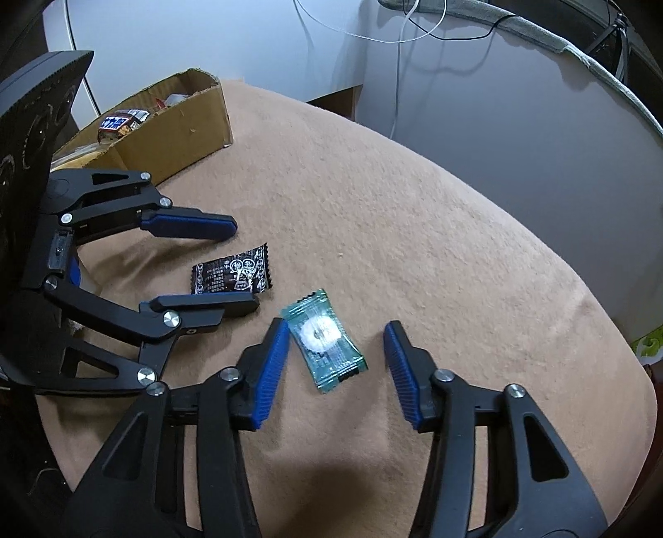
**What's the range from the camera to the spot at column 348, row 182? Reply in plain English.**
From the lens, the spot at column 348, row 182 is about 7 inches away.

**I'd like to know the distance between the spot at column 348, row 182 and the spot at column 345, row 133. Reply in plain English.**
A string stretched from the spot at column 348, row 182 to the spot at column 345, row 133 would measure 3 inches.

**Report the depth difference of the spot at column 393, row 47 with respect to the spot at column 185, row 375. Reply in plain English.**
The spot at column 393, row 47 sits deeper in the scene than the spot at column 185, row 375, by 13 inches.

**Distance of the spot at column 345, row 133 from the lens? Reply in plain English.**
The spot at column 345, row 133 lies at roughly 8 inches from the camera.

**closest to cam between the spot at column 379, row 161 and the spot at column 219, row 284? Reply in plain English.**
Between the spot at column 379, row 161 and the spot at column 219, row 284, the one closer to the camera is the spot at column 219, row 284.

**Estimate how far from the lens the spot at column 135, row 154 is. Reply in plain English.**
The distance from the camera to the spot at column 135, row 154 is 6 inches.

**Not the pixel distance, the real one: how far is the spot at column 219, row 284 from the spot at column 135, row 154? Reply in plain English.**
From the spot at column 219, row 284 to the spot at column 135, row 154 it is 5 inches.

